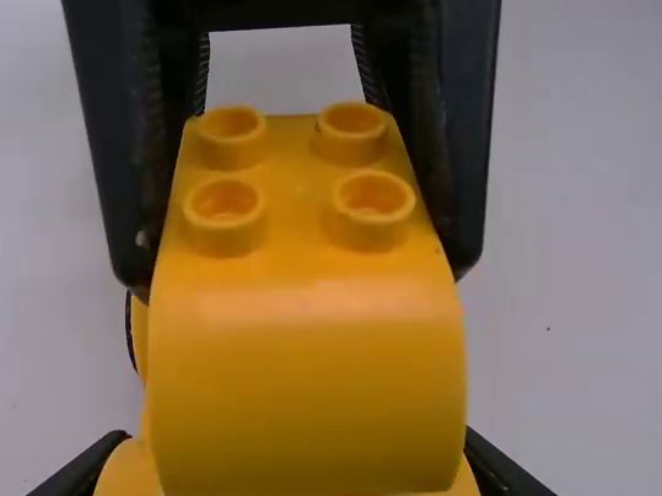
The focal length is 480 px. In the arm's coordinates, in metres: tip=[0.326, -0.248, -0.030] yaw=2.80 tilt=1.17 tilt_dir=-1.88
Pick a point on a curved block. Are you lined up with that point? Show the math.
Curved block: pixel (307, 393)
Spot straight below the gripper: (288, 454)
Error right in the picture ≈ 0.007 m
Error up in the picture ≈ -0.013 m (measured parallel to the ground, though from here the point appears above the landing spot)
Picture right, in the arm's axes = (cos(yaw), sin(yaw)) = (cos(2.80), sin(2.80)) = (-0.942, 0.335)
Picture up, in the arm's axes = (-sin(yaw), cos(yaw)) = (-0.335, -0.942)
Move = error right * picture right + error up * picture up = 0.007 * (-0.942, 0.335) + (-0.013) * (-0.335, -0.942) = (-0.002, 0.015) m
Target = tip + move = (0.326, -0.248) + (-0.002, 0.015) = (0.324, -0.233) m
Length of the move = sqrt((-0.002)^2 + 0.015^2) = 0.015 m
Lined up (within 0.02 m)? 0.015 < 0.02, so yes
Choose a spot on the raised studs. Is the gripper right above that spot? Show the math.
Raised studs: pixel (224, 208)
Spot straight below the gripper: (288, 454)
Error right in the picture ≈ -0.002 m
Error up in the picture ≈ 0.010 m
Picture right, in the arm's axes = (cos(yaw), sin(yaw)) = (cos(2.80), sin(2.80)) = (-0.942, 0.335)
Picture up, in the arm's axes = (-sin(yaw), cos(yaw)) = (-0.335, -0.942)
Move = error right * picture right + error up * picture up = -0.002 * (-0.942, 0.335) + 0.010 * (-0.335, -0.942) = (-0.001, -0.010) m
Target = tip + move = (0.326, -0.248) + (-0.001, -0.010) = (0.325, -0.258) m
Length of the move = sqrt((-0.001)^2 + (-0.010)^2) = 0.010 m
Lined up (within 0.02 m)? 0.010 < 0.02, so yes
